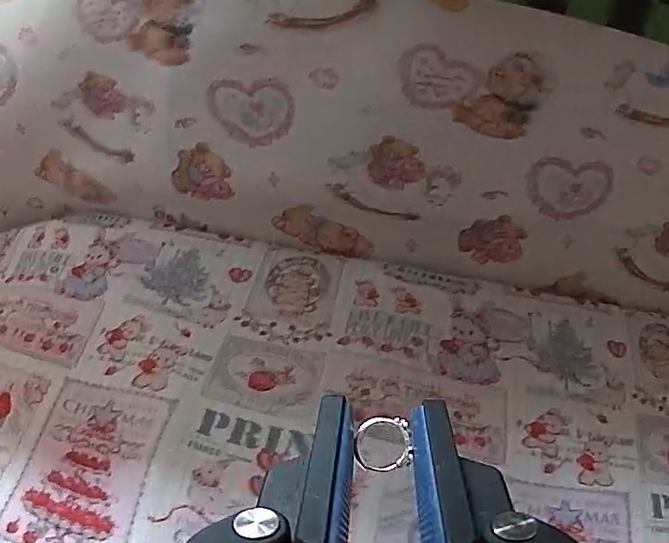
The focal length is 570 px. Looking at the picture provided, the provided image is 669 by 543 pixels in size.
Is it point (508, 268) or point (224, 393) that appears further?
point (508, 268)

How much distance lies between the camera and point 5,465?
0.601 feet

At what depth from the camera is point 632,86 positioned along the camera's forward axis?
178 millimetres

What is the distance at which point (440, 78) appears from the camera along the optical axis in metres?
0.193

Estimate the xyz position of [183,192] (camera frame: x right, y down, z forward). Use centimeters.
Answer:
(-7.0, -3.6, 25.6)

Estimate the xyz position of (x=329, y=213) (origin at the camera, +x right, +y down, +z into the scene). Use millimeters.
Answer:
(-2, -25, 248)

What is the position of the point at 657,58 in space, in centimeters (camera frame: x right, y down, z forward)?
(11.2, -7.5, 16.7)

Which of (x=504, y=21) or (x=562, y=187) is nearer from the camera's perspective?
(x=504, y=21)

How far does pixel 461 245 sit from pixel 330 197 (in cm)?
6.1

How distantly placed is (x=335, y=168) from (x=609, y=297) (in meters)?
0.144

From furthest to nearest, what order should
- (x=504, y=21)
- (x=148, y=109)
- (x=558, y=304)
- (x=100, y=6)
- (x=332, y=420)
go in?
1. (x=558, y=304)
2. (x=148, y=109)
3. (x=100, y=6)
4. (x=504, y=21)
5. (x=332, y=420)

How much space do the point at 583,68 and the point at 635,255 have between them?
9.8 centimetres

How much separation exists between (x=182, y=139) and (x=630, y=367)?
0.221 m

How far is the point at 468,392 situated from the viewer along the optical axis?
0.713 feet

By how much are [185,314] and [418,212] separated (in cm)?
10.8

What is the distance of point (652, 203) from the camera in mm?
211

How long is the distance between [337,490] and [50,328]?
0.190 metres

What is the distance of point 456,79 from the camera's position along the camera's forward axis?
192 millimetres

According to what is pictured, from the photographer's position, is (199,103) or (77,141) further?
(77,141)

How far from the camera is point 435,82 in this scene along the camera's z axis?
19.4 centimetres

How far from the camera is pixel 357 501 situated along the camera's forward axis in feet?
0.593

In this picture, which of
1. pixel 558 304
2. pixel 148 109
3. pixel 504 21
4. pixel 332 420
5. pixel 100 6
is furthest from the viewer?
pixel 558 304

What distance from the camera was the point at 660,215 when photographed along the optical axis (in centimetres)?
21.4
